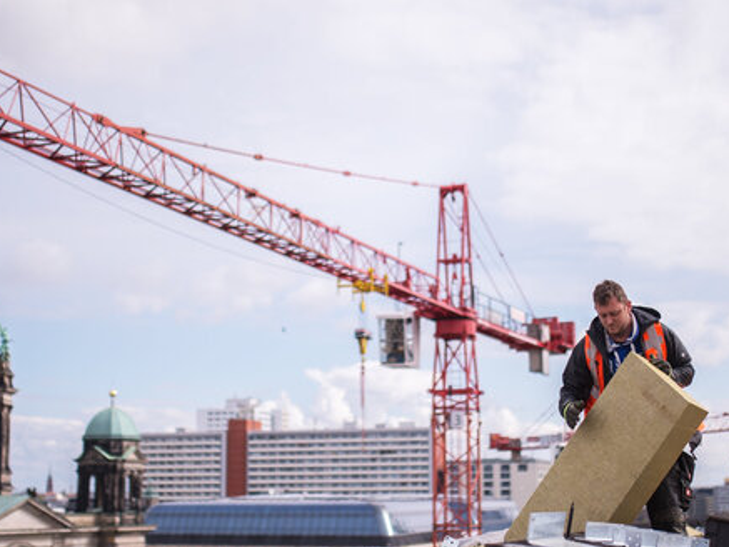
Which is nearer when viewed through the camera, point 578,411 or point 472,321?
point 578,411

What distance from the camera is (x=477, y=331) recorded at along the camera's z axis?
224 ft

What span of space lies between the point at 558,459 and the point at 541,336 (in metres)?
69.1

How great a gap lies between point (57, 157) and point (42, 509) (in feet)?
100

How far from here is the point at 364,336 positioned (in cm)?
6717

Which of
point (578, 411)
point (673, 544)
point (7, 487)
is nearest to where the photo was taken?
point (673, 544)

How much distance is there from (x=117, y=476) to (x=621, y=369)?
78.6 meters

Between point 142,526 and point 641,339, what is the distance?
7846 centimetres

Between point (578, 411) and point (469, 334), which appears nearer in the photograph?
point (578, 411)

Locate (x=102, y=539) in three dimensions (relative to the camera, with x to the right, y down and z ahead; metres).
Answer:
(-18.27, 18.60, 76.78)

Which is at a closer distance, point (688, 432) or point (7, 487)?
point (688, 432)

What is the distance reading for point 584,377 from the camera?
6419 mm

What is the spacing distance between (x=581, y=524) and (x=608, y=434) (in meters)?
0.48

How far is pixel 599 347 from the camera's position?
248 inches

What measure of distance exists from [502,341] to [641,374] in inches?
2644

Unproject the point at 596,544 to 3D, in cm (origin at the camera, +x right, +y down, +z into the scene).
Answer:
(106, 124, 496)

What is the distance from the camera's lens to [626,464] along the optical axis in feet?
18.0

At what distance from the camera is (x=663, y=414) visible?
17.5ft

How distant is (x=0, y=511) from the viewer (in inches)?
2734

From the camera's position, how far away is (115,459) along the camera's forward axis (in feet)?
264

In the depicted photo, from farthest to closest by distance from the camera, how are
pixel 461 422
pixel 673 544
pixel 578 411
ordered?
pixel 461 422
pixel 578 411
pixel 673 544

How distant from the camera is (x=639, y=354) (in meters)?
6.05

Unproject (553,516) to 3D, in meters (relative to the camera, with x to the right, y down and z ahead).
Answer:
(0.92, 1.18, 5.29)
